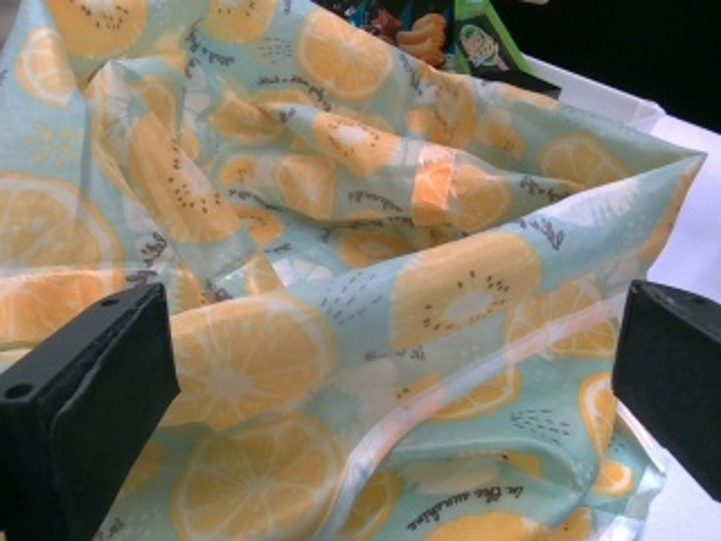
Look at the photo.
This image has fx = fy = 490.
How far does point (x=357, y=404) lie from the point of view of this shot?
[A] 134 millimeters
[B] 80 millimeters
[A] 134 millimeters
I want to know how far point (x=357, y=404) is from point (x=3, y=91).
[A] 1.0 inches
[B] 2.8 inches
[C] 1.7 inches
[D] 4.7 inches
[D] 4.7 inches
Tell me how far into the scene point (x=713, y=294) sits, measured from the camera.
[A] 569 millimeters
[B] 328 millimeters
[B] 328 millimeters
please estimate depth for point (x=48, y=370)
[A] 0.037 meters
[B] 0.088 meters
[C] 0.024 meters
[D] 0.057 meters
[D] 0.057 meters
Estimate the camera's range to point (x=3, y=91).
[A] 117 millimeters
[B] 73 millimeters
[A] 117 millimeters
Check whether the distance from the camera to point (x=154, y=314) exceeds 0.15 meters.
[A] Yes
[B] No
[B] No
